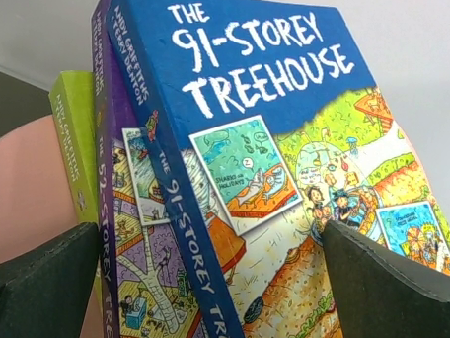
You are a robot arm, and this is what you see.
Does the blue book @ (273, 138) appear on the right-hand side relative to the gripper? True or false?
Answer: True
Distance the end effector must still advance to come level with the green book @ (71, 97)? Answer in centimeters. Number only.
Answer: 5.1
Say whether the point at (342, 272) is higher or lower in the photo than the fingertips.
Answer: Lower
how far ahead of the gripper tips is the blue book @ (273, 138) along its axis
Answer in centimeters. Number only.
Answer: 2.8
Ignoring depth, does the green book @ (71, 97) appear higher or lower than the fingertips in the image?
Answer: Higher
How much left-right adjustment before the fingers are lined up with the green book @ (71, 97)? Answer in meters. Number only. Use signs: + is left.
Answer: 0.059
